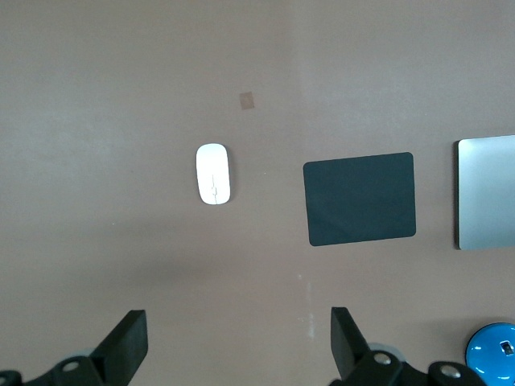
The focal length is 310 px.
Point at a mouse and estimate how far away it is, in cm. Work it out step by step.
Pixel: (212, 154)
Edge pixels: (211, 143), (215, 204)
Apparent size = √((215 - 211)² + (204 - 143)²) = 61 px
Physical size ≈ 11.4 cm
Distance = focal length · physical size / apparent size = 310 · 11.4 / 61 = 57.9 cm
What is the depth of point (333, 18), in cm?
54.1
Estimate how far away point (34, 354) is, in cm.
64.4
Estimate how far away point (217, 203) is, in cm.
59.1
